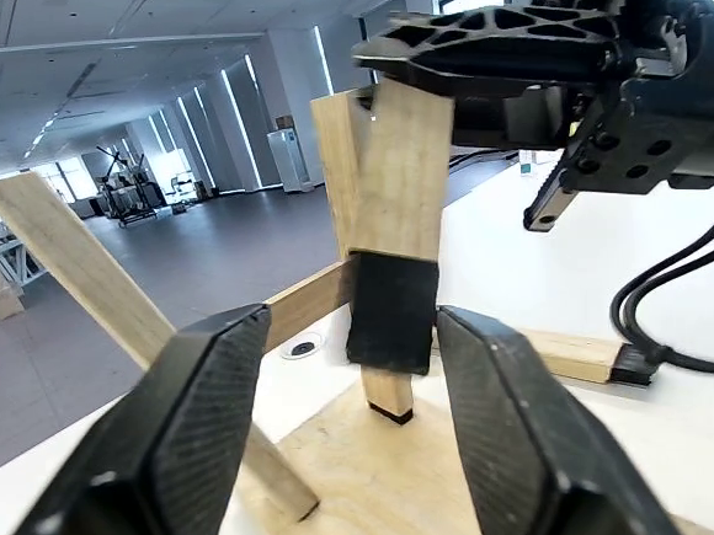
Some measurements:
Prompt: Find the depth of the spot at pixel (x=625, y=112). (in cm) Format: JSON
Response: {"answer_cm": 11.0}

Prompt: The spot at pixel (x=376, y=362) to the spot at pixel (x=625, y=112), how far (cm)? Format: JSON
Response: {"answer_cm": 10.1}

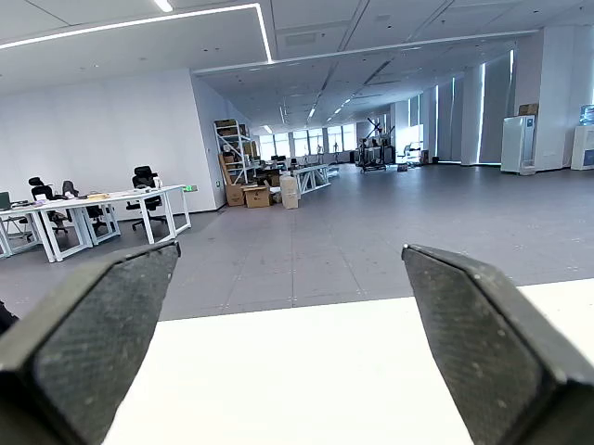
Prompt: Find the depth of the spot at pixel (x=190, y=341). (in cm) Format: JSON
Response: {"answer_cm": 39.7}

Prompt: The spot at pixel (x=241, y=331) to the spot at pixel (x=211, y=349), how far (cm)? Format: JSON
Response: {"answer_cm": 4.8}

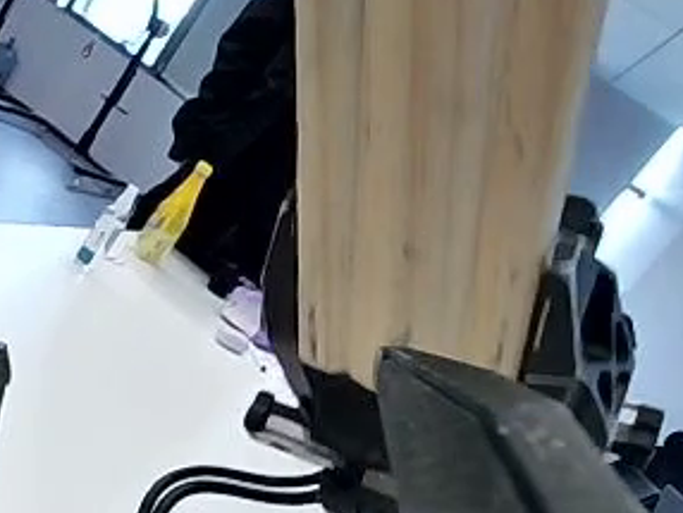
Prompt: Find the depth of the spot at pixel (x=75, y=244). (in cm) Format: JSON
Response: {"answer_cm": 101.0}

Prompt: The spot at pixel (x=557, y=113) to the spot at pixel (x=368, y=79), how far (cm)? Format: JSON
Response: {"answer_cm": 3.0}

